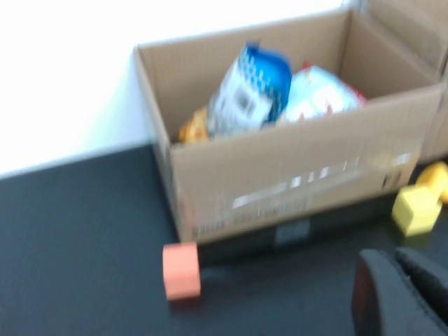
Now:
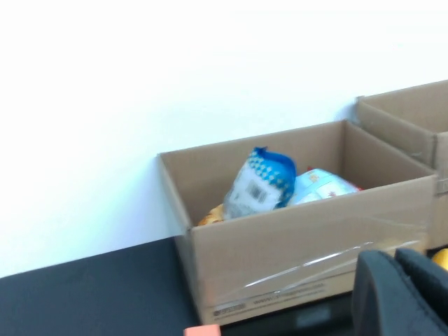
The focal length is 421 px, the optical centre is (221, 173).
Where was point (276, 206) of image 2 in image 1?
[266, 120]
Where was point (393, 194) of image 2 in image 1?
[394, 111]
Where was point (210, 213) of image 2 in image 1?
[192, 121]
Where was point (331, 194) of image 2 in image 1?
[327, 104]
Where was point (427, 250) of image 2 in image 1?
[417, 166]
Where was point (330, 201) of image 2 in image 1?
[324, 121]
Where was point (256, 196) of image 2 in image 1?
[244, 106]
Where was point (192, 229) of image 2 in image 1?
[171, 151]
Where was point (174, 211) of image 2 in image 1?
[153, 123]
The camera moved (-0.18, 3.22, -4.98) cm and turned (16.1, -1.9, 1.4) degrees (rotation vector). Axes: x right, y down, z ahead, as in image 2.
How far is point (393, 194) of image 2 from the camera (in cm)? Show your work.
In image 1: (394, 111)
Lens distortion: small
Corrected for the turn = (394, 111) rotated by (-16.1, 1.9, -1.4) degrees = (410, 226)
Disparity in y = 226 - 194 = 32 px
Pixels from centre = 226 - 173 = 53 px
Depth = (focal length × move down - pixels from centre × move ahead) / disparity = (421 × 3.22 - 53 × (-4.98)) / 32 = (1355.62 - (-263.94)) / 32 = 1619.56 / 32 = 50.6 cm
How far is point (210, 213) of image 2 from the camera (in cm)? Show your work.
In image 1: (192, 121)
Lens distortion: small
Corrected for the turn = (192, 121) rotated by (-16.1, 1.9, -1.4) degrees = (206, 241)
Disparity in y = 241 - 213 = 28 px
Pixels from centre = 241 - 173 = 68 px
Depth = (focal length × move down - pixels from centre × move ahead) / disparity = (421 × 3.22 - 68 × (-4.98)) / 28 = (1355.62 - (-338.64)) / 28 = 1694.26 / 28 = 60.5 cm
